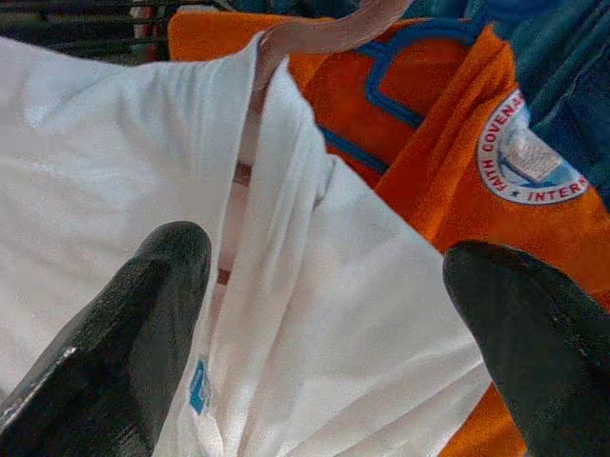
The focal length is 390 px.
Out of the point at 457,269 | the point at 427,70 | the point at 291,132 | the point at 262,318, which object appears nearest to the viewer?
the point at 457,269

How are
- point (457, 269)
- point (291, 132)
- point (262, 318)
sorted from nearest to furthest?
point (457, 269) → point (291, 132) → point (262, 318)

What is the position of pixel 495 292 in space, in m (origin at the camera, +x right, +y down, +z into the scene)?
(0.041, 0.014, 0.086)

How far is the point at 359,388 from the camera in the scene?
18.5 cm

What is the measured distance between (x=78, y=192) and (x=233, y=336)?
0.087 metres

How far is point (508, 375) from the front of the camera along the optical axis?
8.2cm

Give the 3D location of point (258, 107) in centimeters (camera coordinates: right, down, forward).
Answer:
(-1.7, -4.1, 13.1)

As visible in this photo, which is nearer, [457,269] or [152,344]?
[152,344]

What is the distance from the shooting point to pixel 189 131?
0.132 m

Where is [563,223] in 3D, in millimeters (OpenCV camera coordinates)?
(138, -2, 209)

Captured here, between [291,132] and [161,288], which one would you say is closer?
[161,288]

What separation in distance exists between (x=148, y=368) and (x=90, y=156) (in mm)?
107

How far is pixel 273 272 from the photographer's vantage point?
15.6 centimetres

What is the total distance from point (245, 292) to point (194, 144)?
6.4 cm

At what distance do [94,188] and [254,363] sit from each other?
0.327 ft

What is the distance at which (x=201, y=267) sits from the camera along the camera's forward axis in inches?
3.75

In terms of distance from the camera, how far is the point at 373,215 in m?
0.152

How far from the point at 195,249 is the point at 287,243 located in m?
0.062

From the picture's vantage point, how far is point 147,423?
0.069 meters

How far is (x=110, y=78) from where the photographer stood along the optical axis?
13.3cm

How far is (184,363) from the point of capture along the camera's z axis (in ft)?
0.289

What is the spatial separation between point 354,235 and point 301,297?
0.035 metres
